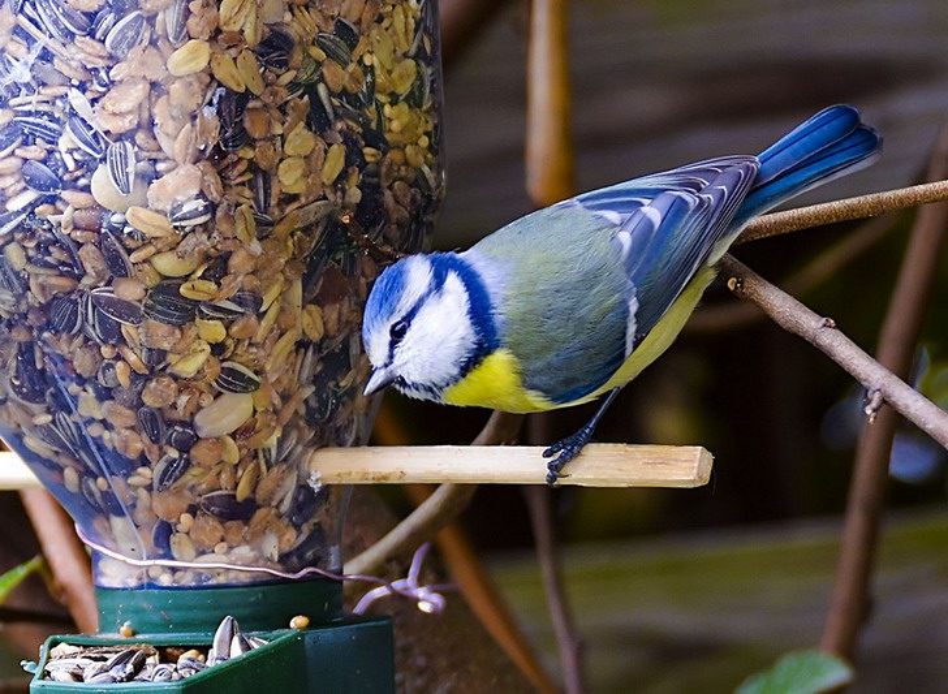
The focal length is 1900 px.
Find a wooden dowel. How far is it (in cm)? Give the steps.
Pixel: (513, 464)
Opposite edges: (310, 464), (709, 468)
Size in pixels = sqrt((709 - 310)**2 + (468 - 464)**2) = 399 px
True size ~ 7.2 cm
Depth = focal length * true size / size in pixels = 1900 * 7.2 / 399 = 34.3 cm
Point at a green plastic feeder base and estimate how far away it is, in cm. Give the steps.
Pixel: (254, 615)
Opposite edges: (48, 638), (392, 646)
Size in pixels = sqrt((392 - 48)**2 + (646 - 638)**2) = 344 px
True size ~ 6.6 cm
Depth = focal length * true size / size in pixels = 1900 * 6.6 / 344 = 36.5 cm
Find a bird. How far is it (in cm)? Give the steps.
Pixel: (585, 280)
Opposite edges: (366, 393), (878, 136)
Size in pixels = sqrt((878 - 366)**2 + (393 - 136)**2) = 573 px
True size ~ 11.5 cm
Depth = focal length * true size / size in pixels = 1900 * 11.5 / 573 = 38.1 cm
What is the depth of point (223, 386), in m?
0.358
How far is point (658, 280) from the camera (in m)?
0.383
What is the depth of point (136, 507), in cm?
36.8
